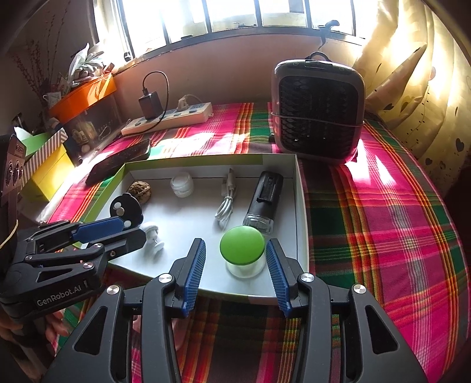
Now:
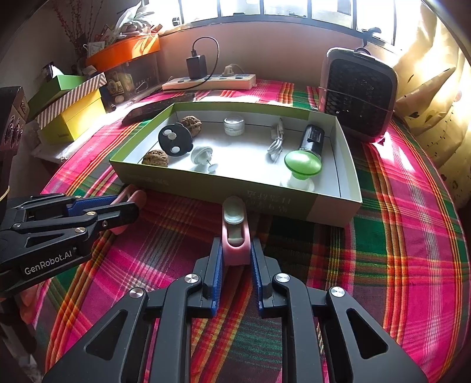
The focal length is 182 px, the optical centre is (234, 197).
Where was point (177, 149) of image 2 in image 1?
[129, 223]
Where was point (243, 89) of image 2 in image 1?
[198, 123]
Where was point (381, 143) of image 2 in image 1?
[354, 159]
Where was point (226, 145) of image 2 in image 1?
[175, 213]
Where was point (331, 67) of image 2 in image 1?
[280, 88]
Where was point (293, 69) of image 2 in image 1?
[251, 86]
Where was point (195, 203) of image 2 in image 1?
hidden
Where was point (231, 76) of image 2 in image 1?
[186, 109]
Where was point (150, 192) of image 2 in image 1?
[114, 271]
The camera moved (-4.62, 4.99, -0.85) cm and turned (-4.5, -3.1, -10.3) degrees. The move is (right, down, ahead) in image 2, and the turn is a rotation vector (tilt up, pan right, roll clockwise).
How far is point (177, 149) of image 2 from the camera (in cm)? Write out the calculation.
Match in image 1: (129, 223)
Lens distortion: too large to triangulate
Depth: about 19.8 cm
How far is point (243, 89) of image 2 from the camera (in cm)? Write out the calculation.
Match in image 1: (198, 123)
Lens distortion: too large to triangulate
Depth: about 36.8 cm
